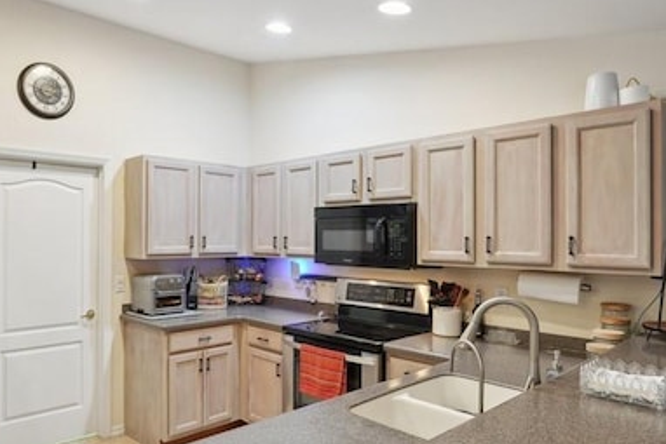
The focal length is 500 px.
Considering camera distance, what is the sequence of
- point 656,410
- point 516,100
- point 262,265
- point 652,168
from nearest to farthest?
point 656,410, point 652,168, point 516,100, point 262,265

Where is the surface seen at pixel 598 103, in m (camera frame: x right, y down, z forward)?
(1.31, -0.60, 2.78)

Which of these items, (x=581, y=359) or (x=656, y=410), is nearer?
(x=656, y=410)

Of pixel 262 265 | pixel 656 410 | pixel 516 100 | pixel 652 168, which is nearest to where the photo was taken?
pixel 656 410

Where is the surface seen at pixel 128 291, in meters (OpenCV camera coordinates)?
(-1.62, 0.55, 3.67)

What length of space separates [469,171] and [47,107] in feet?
9.30

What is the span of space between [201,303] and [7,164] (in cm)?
182

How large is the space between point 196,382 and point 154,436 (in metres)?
0.48

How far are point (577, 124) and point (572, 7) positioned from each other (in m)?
0.57

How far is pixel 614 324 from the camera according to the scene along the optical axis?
2.87 m

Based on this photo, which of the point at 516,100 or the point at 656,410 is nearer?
the point at 656,410

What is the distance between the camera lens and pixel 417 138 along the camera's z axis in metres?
3.67

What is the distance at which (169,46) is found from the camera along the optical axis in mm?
4031

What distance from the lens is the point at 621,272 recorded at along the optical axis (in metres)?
2.64

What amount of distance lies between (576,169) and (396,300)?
1.39 meters

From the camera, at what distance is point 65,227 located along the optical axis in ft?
11.1

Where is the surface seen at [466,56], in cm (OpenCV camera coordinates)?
(85, -109, 349)

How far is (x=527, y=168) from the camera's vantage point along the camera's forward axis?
290 centimetres

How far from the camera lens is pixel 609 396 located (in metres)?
1.64

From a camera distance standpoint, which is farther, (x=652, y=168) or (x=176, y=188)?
(x=176, y=188)

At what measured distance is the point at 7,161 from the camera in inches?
121

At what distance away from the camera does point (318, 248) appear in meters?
3.72

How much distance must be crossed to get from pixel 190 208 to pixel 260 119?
1.27 m
